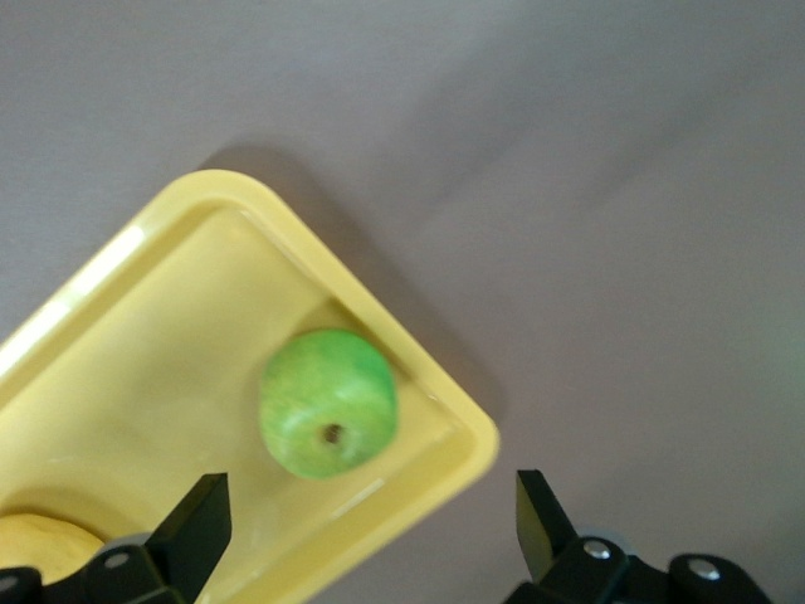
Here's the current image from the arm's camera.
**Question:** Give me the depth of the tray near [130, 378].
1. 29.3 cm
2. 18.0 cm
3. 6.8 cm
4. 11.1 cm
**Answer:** 1

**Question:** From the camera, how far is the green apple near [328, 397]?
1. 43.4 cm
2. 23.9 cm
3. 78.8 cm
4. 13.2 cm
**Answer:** 2

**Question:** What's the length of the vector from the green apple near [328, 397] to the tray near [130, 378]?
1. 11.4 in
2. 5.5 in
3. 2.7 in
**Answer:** 2

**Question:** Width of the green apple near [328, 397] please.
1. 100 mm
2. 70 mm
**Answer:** 2

